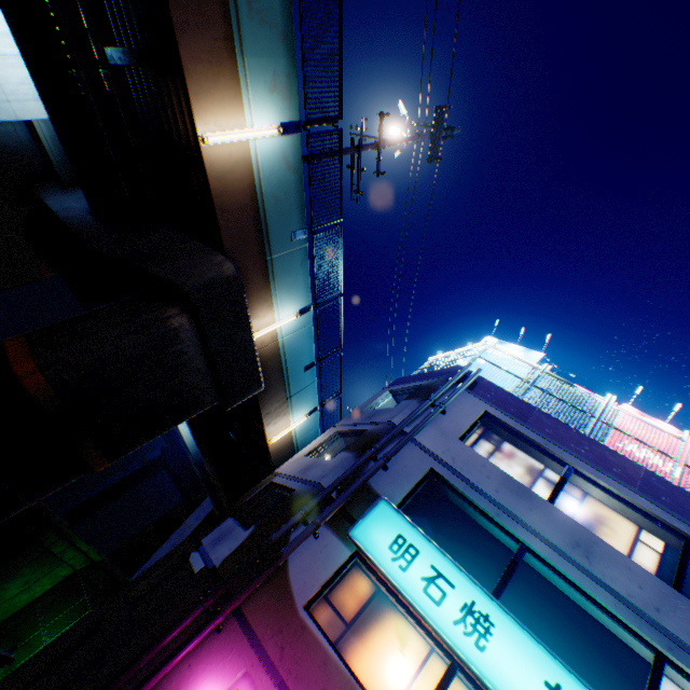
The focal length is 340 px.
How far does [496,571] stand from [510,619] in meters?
1.34

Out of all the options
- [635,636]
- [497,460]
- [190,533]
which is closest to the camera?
[635,636]

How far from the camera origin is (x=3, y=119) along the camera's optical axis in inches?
424

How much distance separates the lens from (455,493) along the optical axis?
9.30 m

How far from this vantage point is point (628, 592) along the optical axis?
7.45 meters

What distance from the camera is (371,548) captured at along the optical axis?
8.01 metres

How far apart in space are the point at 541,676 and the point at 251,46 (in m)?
13.2

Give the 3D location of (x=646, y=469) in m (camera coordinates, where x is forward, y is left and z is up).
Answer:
(9.74, -8.51, -3.52)

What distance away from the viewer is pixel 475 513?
9180mm

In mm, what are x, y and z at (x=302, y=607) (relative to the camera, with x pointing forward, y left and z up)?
(7203, 889, -5481)

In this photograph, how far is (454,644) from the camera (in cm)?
670

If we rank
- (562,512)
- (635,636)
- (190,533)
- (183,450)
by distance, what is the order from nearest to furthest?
(635,636)
(562,512)
(190,533)
(183,450)

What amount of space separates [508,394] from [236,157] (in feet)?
35.5

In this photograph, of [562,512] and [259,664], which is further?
[562,512]

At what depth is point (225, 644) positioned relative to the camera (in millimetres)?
6742

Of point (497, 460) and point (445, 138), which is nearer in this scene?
point (497, 460)

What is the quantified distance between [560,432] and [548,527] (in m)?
3.29

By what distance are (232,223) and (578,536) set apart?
1120 cm

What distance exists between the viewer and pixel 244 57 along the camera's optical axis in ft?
22.3

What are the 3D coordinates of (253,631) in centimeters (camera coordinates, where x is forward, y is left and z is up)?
(690, 182, -572)

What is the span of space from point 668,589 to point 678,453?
4.62 m

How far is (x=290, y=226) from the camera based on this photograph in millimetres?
9406

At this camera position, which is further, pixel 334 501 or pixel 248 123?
pixel 334 501
